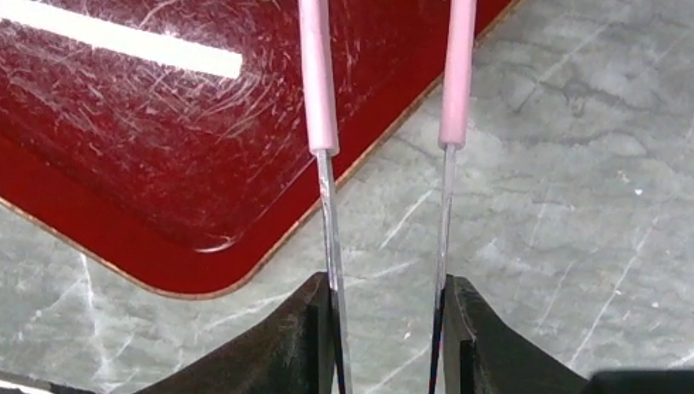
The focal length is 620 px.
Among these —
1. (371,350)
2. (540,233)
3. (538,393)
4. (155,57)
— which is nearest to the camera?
(538,393)

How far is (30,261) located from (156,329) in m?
0.054

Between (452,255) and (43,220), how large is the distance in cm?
14.3

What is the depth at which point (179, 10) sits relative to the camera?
195 millimetres

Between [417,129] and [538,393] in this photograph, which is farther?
[417,129]

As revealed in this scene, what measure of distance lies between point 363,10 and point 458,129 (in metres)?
0.072

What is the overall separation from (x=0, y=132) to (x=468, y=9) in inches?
6.60

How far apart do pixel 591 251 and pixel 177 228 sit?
15.7 cm

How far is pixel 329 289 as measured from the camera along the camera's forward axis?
14.4 centimetres

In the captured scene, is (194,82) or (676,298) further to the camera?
(676,298)

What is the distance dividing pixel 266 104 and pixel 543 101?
9.2cm

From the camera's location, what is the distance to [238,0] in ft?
0.628

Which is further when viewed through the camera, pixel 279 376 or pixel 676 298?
pixel 676 298

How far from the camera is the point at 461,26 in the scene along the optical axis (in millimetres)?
132

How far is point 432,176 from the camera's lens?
218 mm

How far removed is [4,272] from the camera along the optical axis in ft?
0.834

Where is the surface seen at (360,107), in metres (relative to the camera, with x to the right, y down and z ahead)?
(0.005, -0.030, 0.204)

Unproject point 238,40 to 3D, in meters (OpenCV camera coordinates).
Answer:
(-0.033, -0.049, 0.198)

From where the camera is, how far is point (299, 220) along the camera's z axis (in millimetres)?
211

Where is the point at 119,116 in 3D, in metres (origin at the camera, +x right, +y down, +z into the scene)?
(-0.075, -0.026, 0.214)

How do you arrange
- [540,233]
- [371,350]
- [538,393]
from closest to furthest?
[538,393] < [540,233] < [371,350]

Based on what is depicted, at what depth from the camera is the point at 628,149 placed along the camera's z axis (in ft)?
0.679

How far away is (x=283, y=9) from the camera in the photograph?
0.192m
